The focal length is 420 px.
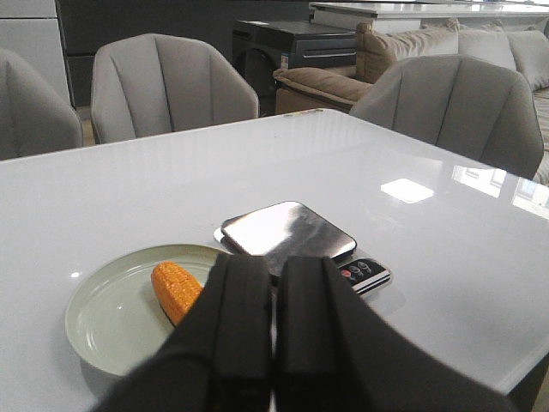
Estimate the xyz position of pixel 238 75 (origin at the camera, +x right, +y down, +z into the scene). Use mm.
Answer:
(-112, -333, 1264)

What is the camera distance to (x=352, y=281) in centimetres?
49.0

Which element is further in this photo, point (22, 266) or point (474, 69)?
point (474, 69)

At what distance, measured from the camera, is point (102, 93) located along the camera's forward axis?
1083 millimetres

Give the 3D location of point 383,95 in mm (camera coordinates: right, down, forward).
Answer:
(302, -256, 1182)

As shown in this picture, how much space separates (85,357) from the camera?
371 mm

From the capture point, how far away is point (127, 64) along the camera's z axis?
45.78 inches

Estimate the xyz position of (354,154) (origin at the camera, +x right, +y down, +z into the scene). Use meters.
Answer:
(0.171, -0.069, 0.905)

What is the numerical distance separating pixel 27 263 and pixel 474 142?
3.466 ft

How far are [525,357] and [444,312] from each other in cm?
8.7

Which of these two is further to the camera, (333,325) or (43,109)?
(43,109)

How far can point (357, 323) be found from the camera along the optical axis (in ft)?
0.26

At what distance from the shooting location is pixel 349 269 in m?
0.51

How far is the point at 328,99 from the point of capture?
1839 mm

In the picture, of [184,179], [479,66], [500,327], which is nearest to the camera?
[500,327]

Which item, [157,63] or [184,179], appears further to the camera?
[157,63]

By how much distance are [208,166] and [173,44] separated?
1.992 ft

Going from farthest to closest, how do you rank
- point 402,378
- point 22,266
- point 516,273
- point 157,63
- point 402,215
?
point 157,63, point 402,215, point 516,273, point 22,266, point 402,378

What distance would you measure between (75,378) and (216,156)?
53.7cm

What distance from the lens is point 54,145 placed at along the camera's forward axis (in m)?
1.01

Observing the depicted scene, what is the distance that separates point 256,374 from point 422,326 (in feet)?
1.46

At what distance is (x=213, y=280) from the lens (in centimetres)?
9.8

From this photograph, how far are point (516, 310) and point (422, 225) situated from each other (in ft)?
0.62
